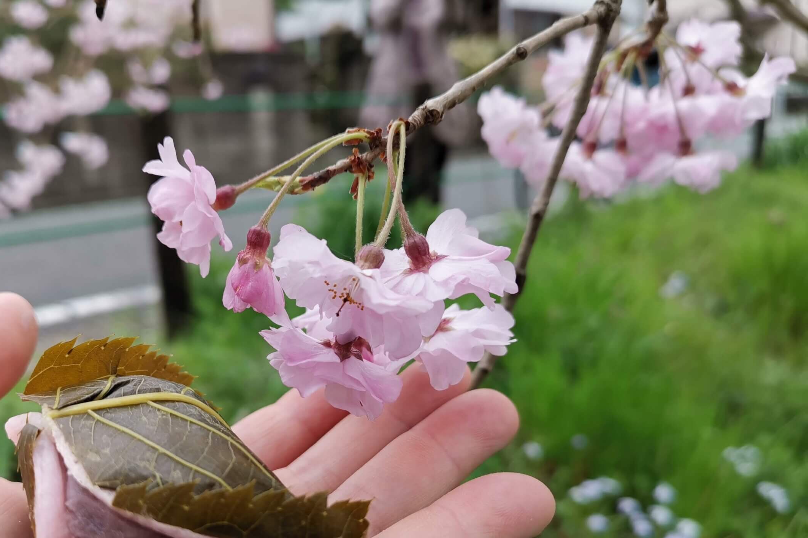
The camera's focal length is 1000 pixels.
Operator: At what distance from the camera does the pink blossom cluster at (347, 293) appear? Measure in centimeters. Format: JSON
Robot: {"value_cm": 20.0}
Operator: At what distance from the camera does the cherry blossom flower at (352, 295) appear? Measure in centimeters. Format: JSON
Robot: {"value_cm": 20.0}
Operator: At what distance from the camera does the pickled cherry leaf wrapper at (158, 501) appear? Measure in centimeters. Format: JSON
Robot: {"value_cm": 21.5}
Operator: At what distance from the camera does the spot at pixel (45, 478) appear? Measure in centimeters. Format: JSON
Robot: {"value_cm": 22.9}
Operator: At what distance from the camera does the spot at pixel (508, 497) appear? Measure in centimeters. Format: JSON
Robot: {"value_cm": 24.6}
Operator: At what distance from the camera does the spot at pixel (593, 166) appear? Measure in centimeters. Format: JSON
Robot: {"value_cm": 28.2}
